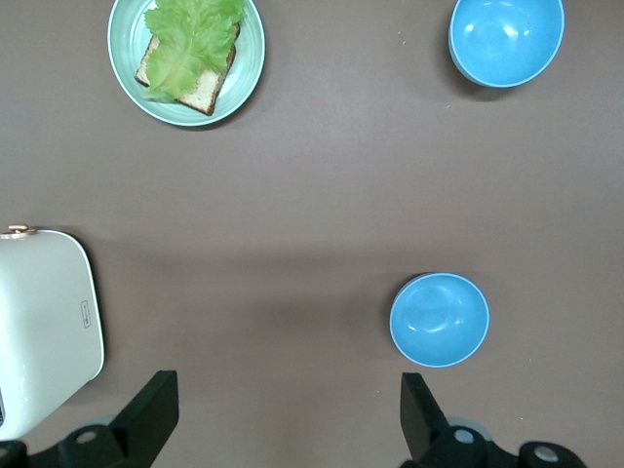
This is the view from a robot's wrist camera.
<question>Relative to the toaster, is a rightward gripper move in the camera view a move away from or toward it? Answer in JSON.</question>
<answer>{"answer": "away from"}</answer>
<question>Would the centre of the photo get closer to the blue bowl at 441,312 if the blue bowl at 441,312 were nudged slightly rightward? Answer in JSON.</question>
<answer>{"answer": "no"}</answer>
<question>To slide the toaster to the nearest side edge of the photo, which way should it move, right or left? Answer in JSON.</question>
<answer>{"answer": "left"}</answer>
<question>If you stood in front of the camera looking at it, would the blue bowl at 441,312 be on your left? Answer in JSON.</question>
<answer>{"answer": "yes"}</answer>
